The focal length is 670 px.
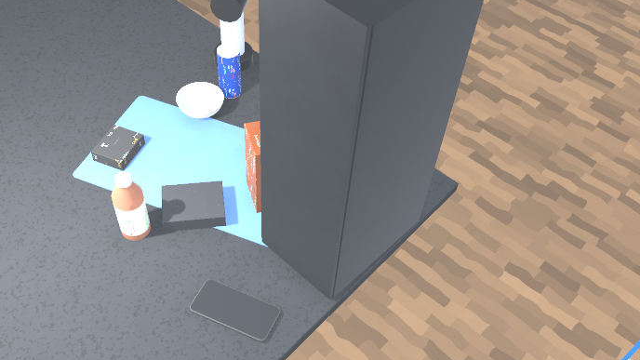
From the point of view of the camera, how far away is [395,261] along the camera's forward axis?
2.404 meters

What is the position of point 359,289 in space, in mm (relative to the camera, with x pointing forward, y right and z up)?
(2319, 138, -383)

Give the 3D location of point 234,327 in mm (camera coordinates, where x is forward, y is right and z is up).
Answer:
(1230, -158, -274)

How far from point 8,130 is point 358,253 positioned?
0.863m

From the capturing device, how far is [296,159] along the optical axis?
3.571 ft

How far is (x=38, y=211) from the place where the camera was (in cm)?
138.4

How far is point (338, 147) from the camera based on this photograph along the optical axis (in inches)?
38.70

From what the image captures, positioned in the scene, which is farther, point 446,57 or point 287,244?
point 287,244

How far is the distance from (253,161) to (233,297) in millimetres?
266

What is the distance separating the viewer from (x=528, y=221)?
2561 mm

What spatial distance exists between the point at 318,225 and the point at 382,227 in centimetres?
16.7

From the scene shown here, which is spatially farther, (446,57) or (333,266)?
(333,266)

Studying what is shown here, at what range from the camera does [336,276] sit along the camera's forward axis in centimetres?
123.4

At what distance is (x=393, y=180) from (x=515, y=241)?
148.3 cm

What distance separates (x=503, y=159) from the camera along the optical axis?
9.079 ft

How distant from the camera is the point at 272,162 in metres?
1.152
